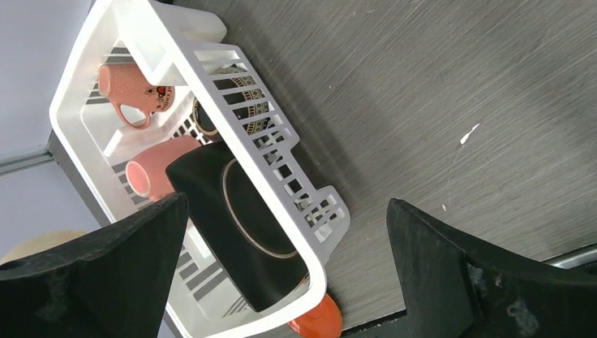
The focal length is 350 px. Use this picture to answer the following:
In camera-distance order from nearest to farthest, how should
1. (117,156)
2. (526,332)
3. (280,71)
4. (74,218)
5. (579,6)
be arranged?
(526,332) < (579,6) < (280,71) < (117,156) < (74,218)

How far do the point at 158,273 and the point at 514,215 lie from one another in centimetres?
37.0

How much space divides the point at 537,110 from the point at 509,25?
8.2cm

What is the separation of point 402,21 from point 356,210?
0.769 ft

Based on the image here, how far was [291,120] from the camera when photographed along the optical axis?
18.71 inches

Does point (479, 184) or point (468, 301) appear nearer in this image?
point (468, 301)

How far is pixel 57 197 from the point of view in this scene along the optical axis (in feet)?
3.032

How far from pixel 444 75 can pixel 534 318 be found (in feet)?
1.117

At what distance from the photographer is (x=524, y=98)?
1.087ft

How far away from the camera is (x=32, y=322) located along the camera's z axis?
2.43 inches

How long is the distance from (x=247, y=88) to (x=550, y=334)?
1.313ft

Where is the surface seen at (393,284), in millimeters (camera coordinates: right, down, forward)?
(128, 155, 473)

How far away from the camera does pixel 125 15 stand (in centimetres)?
40.6

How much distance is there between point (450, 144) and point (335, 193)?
5.83 inches

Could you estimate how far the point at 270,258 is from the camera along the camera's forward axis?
0.355 meters

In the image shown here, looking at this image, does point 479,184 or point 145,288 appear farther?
point 479,184

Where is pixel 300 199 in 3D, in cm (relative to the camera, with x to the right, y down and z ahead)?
(0.2, 3.5, 40.9)

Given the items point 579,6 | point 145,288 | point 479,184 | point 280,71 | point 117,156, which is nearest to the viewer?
point 145,288

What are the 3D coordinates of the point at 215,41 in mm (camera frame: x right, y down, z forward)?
(-112, -171, 465)

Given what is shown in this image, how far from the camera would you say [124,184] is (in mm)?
549

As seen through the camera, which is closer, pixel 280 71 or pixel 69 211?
pixel 280 71

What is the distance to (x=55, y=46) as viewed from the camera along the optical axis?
2.210 feet

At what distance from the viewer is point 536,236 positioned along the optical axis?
1.193ft
